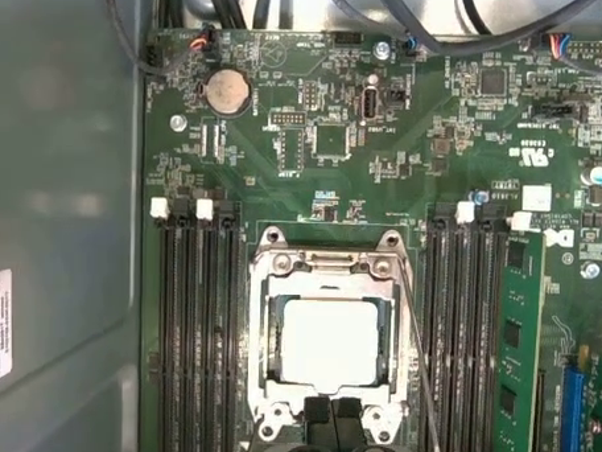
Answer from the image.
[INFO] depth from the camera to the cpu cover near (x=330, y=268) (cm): 24.2
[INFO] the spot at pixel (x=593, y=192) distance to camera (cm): 23.8
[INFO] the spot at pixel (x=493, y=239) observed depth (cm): 24.1
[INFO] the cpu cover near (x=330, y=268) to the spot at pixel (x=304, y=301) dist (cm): 1.9
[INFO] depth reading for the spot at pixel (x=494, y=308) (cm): 24.1
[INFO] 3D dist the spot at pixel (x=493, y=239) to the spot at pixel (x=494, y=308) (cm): 3.2
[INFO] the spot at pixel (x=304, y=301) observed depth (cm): 24.1
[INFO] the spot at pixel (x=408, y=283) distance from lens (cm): 24.0
